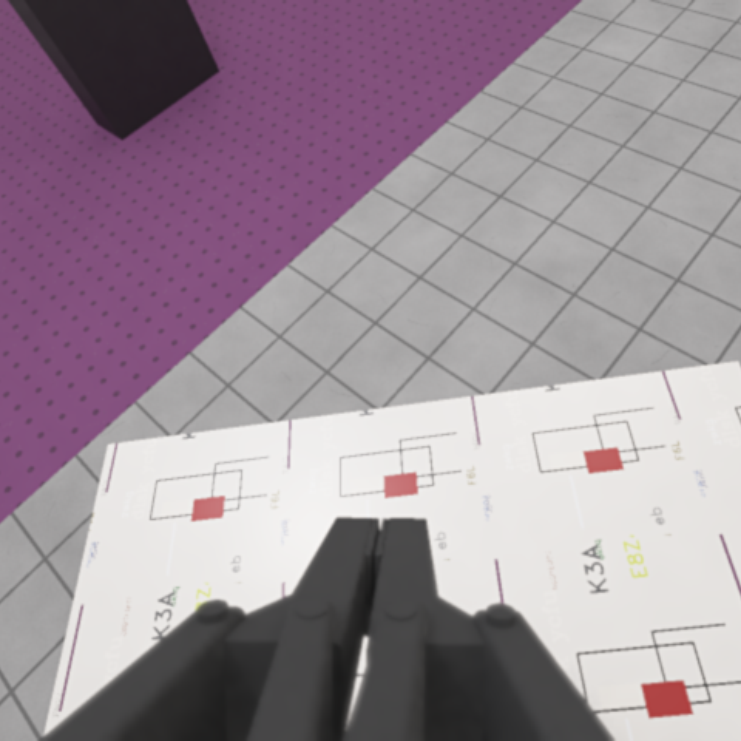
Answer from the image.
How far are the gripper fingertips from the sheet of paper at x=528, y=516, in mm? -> Roughly 110 millimeters.
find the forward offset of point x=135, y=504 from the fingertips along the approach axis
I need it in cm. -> Around 11.6 centimeters to go.
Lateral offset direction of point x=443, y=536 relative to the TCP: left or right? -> Right for point x=443, y=536.
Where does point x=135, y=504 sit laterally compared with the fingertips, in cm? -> 12.1 centimeters left, more or less.
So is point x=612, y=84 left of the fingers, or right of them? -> Right.
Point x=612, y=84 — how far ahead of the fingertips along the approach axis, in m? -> Roughly 0.248 meters ahead of the tips.
